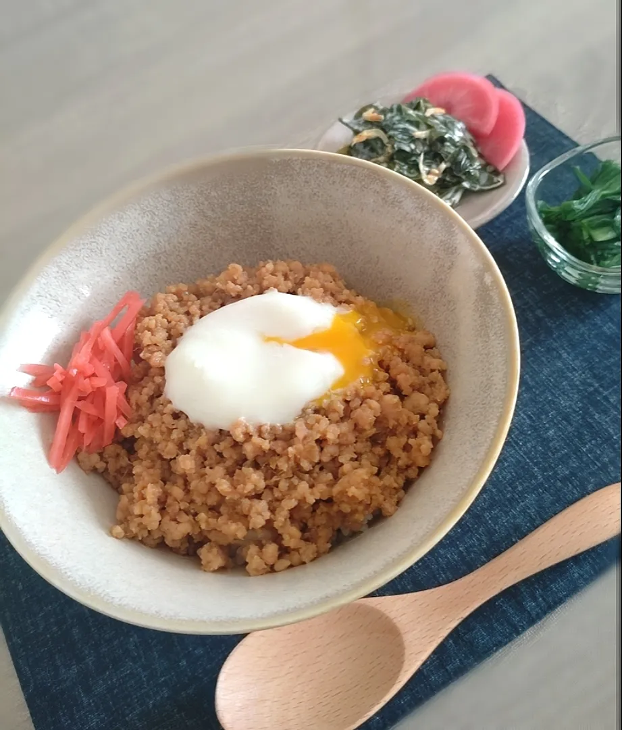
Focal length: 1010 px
### From this vantage point, how far off is the pink pickled radish at x=462, y=99?
Options: 44.0cm | 24.1cm
44.0cm

### Checking: how far is the poached egg at x=271, y=357 from my camera right now?
Options: 34.3cm | 66.9cm
34.3cm

### Please report the distance between the lens and the surface at x=266, y=320.
Options: 23.9cm | 16.4cm | 34.8cm | 11.3cm
34.8cm

### how far away is the ground chicken soboro at x=267, y=463 from the camera in this shot
Options: 101.7cm | 179.3cm | 57.7cm | 32.7cm
32.7cm

### How far apart, point to point, are the ground chicken soboro at x=267, y=463 and the pink pickled radish at x=462, y=99?
Options: 42.3cm | 20.3cm | 9.7cm
20.3cm

### Is the gap between the camera and the spoon handle at x=546, y=546 smaller than 56cm?
Options: No | Yes
Yes

